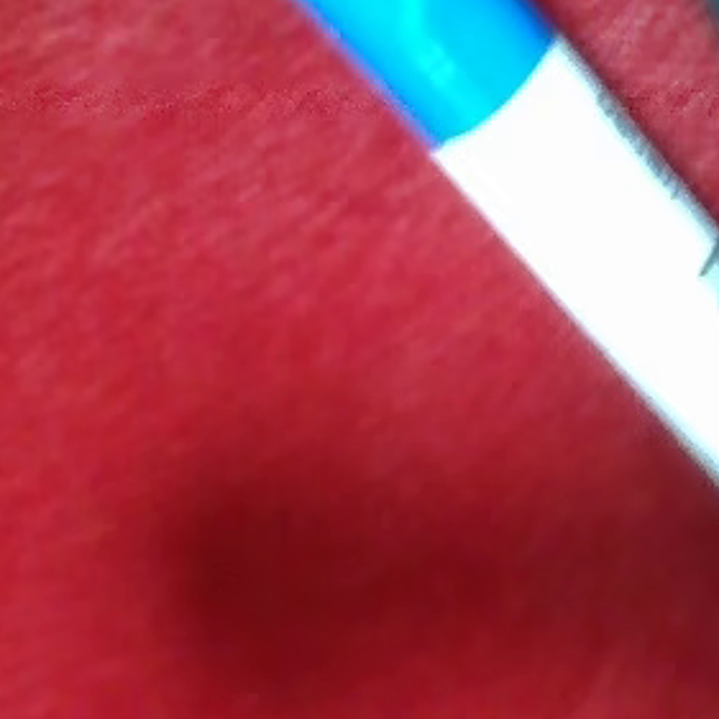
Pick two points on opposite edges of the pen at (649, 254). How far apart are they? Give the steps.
True span ~ 1.7 cm
Edge pixels: (574, 320), (702, 209)
Span in pixels = sqrt((702 - 574)**2 + (320 - 209)**2) = 169 px
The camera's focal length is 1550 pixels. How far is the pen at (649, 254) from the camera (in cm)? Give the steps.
Distance = focal length * true span / span in pixels = 1550 * 1.7 / 169 = 15.6 cm
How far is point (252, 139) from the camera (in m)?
0.165
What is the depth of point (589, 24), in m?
0.166
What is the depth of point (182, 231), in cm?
16.8
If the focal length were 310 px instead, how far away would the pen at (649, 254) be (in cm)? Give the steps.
Distance = focal length * true span / span in pixels = 310 * 1.7 / 169 = 3.1 cm
